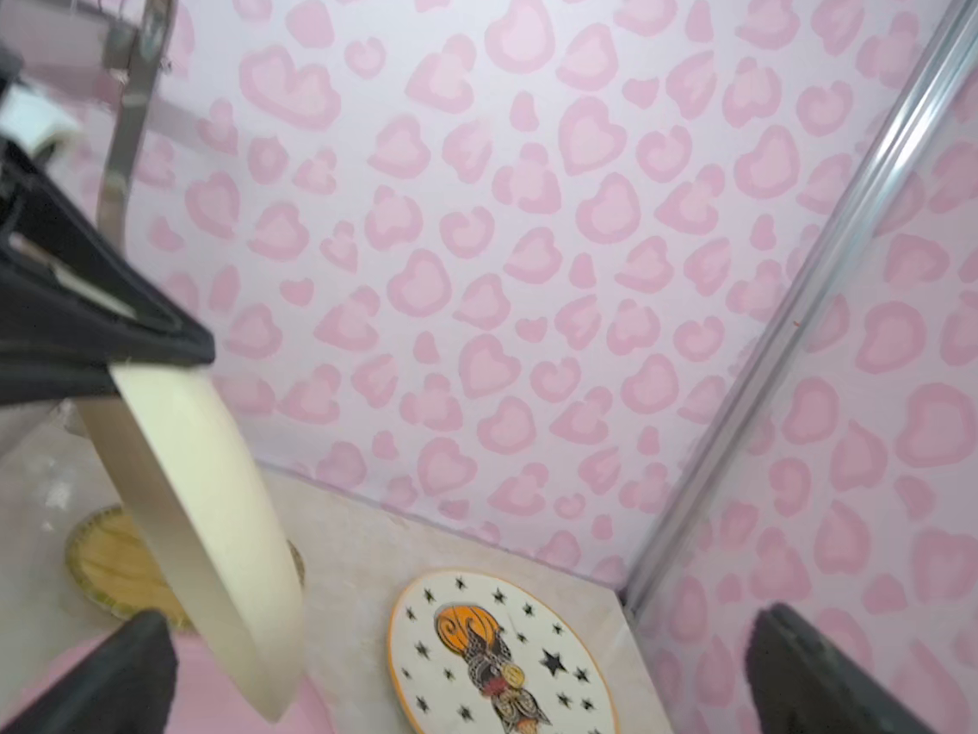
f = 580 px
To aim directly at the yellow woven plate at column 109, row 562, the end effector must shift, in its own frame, down.
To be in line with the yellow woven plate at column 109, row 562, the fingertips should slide 0.262 m to the left.
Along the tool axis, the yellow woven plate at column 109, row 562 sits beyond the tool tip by 0.244 m.
